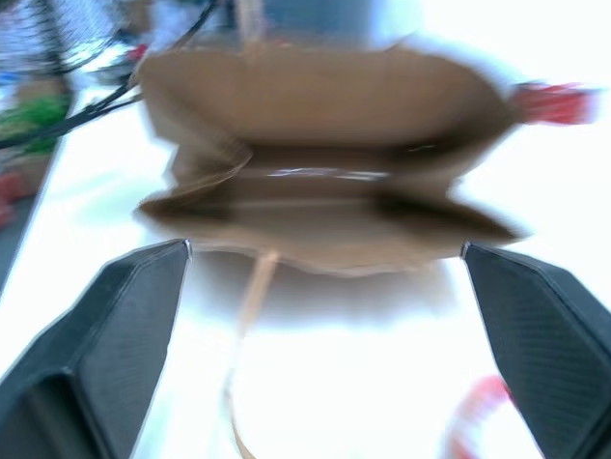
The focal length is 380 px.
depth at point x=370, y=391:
6.8 inches
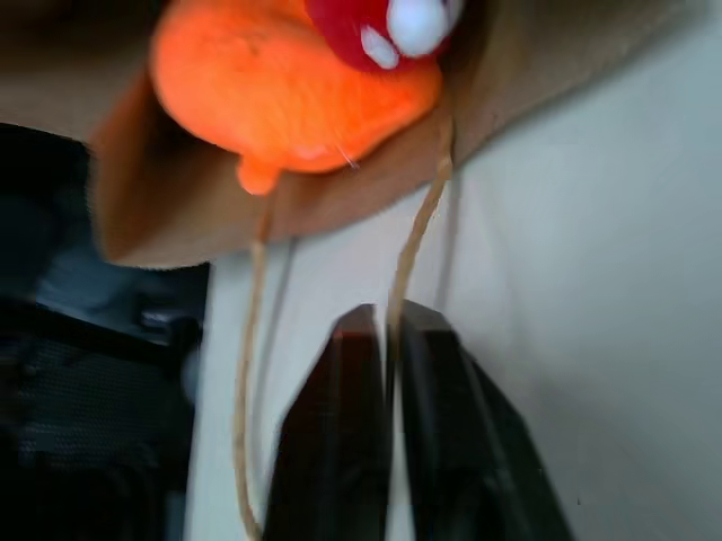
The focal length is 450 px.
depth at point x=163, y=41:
5.1 inches
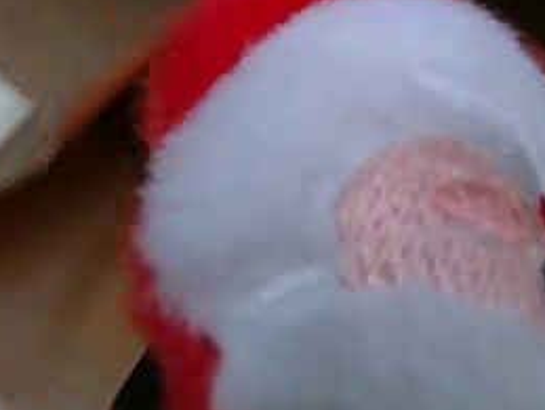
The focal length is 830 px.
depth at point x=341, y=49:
2.4 inches
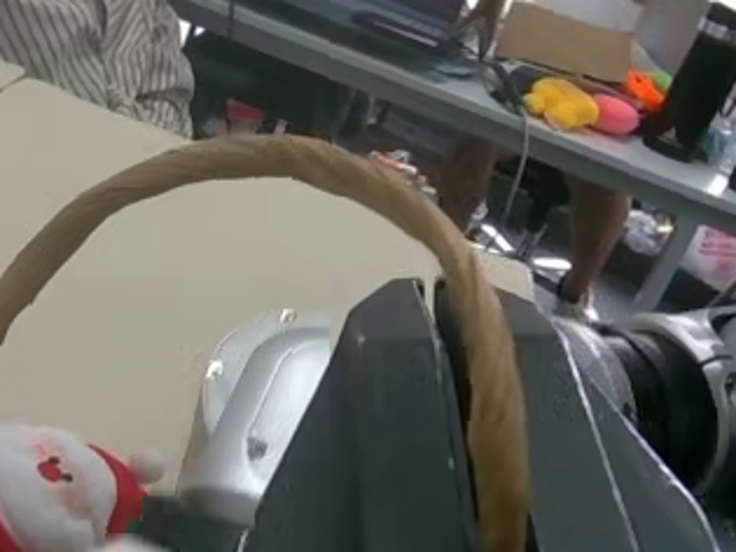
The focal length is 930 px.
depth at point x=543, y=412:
2.8 inches
